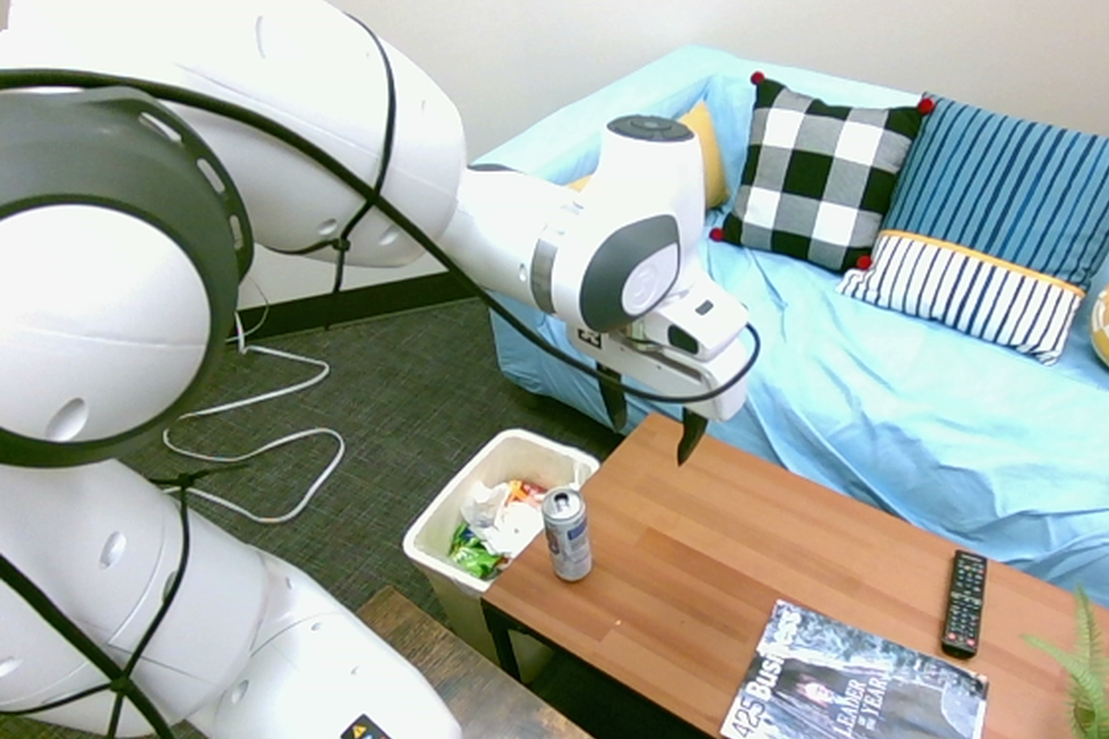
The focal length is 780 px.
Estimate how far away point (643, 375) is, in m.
0.765
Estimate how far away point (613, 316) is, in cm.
58.0
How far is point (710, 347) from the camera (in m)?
0.665
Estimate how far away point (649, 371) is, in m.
0.755
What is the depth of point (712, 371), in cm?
68.7
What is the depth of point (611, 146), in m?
0.586
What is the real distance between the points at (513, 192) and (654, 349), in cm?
20.6
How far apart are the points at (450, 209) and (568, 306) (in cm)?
20.3
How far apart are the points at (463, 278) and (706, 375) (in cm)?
22.7
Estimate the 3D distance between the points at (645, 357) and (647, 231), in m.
0.190
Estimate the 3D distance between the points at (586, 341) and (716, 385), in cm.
16.4
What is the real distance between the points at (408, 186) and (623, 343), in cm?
41.1
